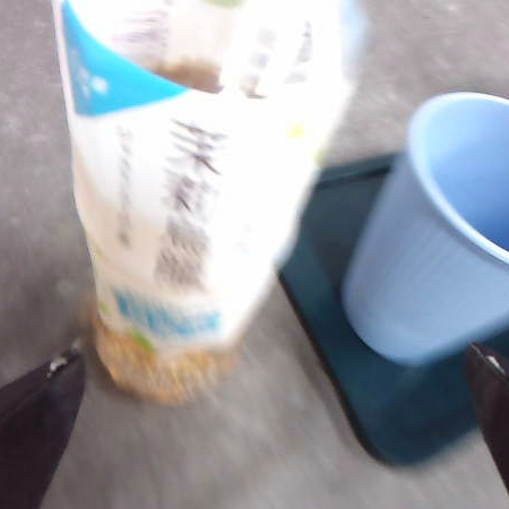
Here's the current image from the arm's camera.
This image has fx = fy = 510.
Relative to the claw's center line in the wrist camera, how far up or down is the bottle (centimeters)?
I'd say 5.1 centimeters up.

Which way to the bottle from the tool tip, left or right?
The answer is left.

